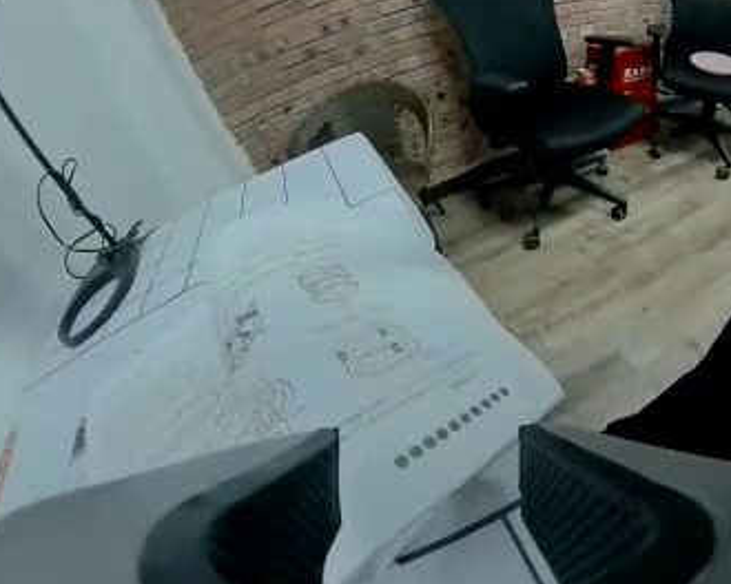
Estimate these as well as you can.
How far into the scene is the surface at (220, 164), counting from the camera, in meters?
Roughly 1.178 m.
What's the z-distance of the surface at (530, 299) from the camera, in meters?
Roughly 1.073 m.
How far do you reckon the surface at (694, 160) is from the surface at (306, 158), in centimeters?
Roughly 190.3 cm.
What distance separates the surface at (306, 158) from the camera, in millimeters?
Roughly 511 mm.
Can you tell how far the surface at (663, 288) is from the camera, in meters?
Roughly 0.863 m.
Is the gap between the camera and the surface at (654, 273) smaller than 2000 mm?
Yep.
